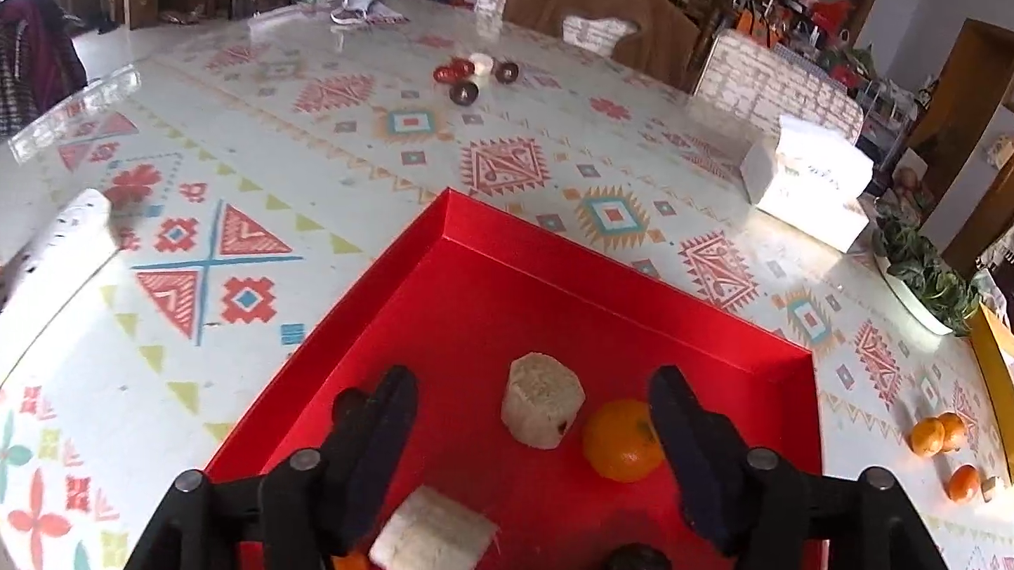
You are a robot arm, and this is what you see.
Prompt: Planning a pinch grasp on the beige crumbly block at (545, 394): how wide is it?
[A] 12.6 centimeters [B] 3.0 centimeters [C] 6.1 centimeters
Response: [B]

Prompt: how far away is the beige crumbly block at (545, 394) from the camera in this shot
[A] 34.3 centimeters [B] 8.0 centimeters [C] 16.6 centimeters
Response: [C]

Prompt: What's the depth of the tissue box at (783, 189) in this frame?
[A] 74.2 centimeters [B] 37.2 centimeters
Response: [B]

